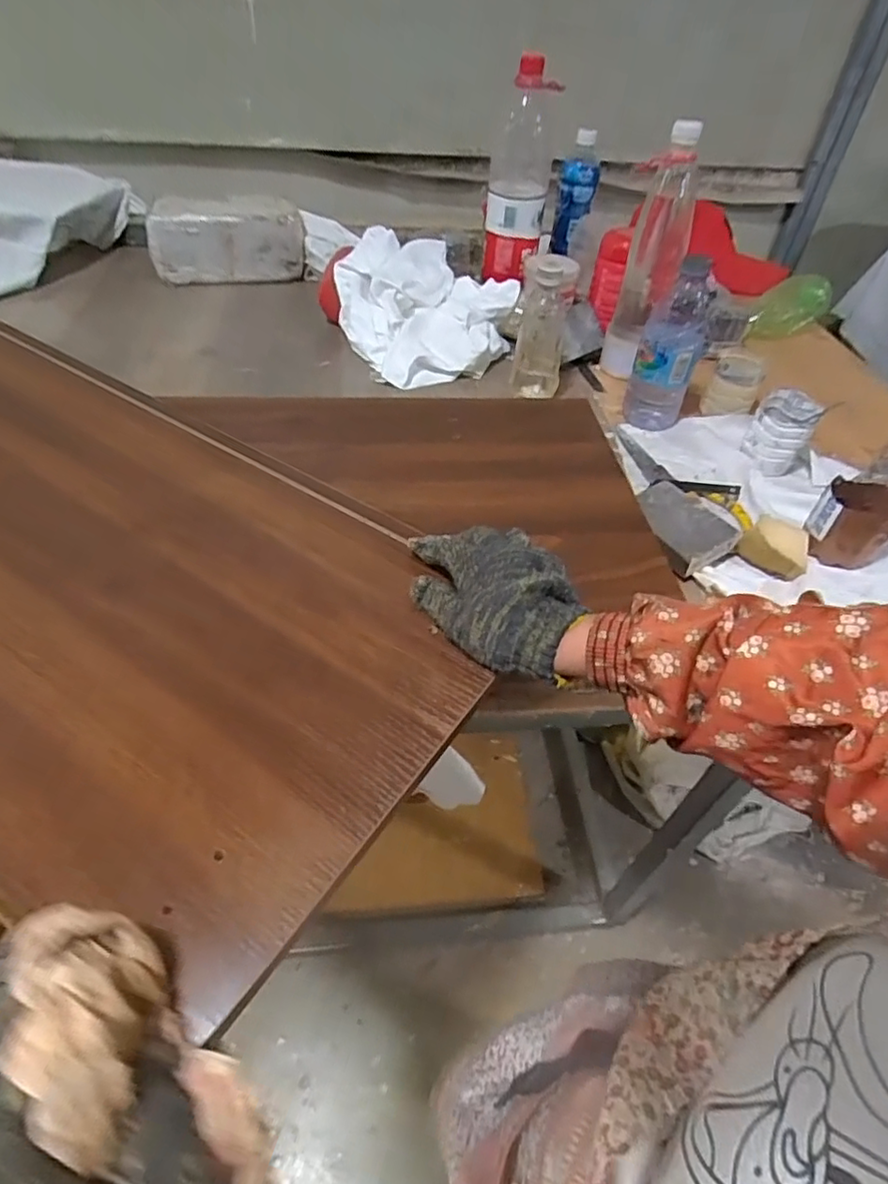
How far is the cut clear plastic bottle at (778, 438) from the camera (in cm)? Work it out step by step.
Edge pixels: (802, 392), (762, 475)
Real size ≈ 10.6 cm
Size in pixels = √((802 − 762)² + (475 − 392)²) = 92 px
Focal length ≈ 600 px
Distance from the camera = focal length × real size / size in pixels = 600 × 10.6 / 92 = 69.1 cm
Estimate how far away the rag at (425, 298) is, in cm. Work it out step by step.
Edge pixels: (337, 293), (519, 293)
Real size ≈ 25.6 cm
Size in pixels = 519 − 337 = 182 px
Distance from the camera = focal length × real size / size in pixels = 600 × 25.6 / 182 = 84.4 cm
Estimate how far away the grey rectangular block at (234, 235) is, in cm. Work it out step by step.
Edge pixels: (146, 241), (304, 239)
Real size ≈ 24.9 cm
Size in pixels = √((304 − 146)² + (241 − 239)²) = 158 px
Distance from the camera = focal length × real size / size in pixels = 600 × 24.9 / 158 = 94.6 cm
